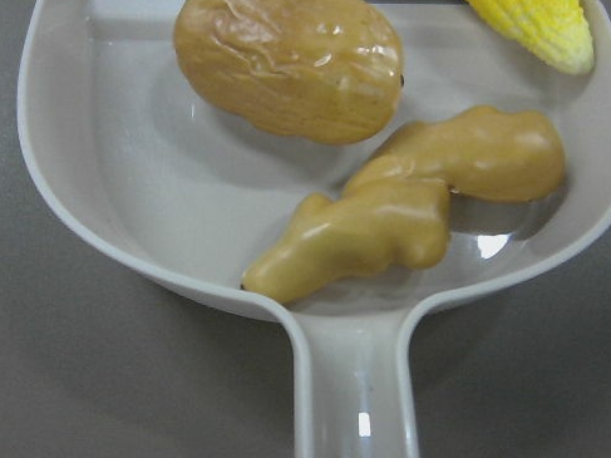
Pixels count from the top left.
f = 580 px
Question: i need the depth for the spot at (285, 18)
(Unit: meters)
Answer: 0.207

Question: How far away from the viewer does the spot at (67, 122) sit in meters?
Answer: 0.233

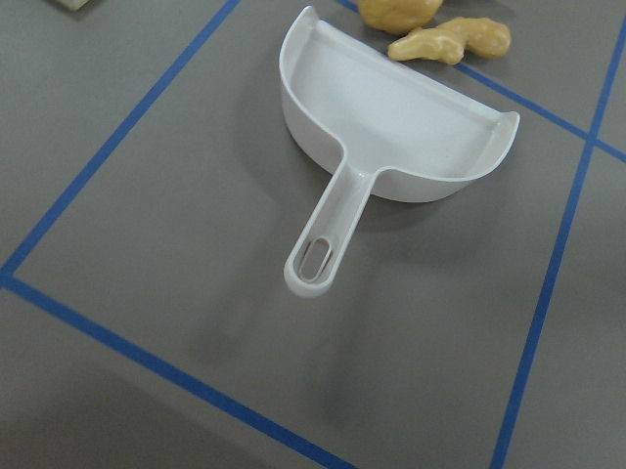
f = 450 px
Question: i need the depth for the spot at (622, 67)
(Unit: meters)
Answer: 0.522

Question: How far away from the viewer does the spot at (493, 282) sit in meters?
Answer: 0.399

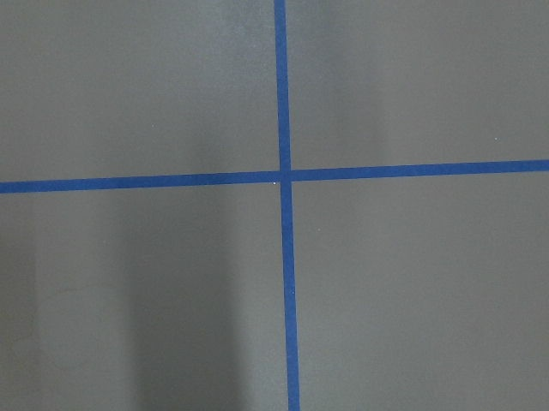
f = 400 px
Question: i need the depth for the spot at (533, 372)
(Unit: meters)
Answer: 0.339

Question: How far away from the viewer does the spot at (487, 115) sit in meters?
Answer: 0.344

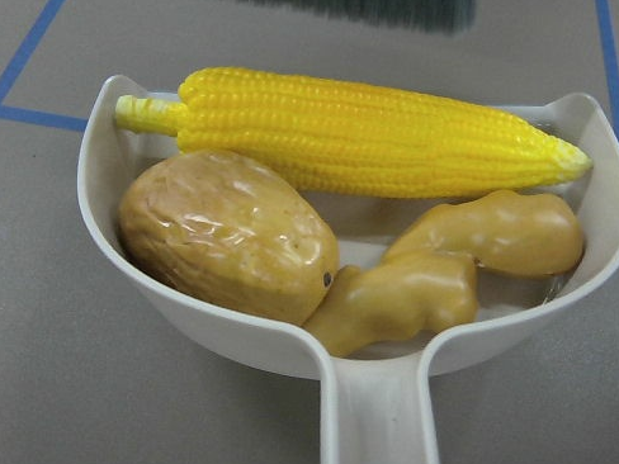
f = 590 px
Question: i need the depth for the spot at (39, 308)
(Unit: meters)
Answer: 0.297

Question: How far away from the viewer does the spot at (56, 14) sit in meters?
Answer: 0.411

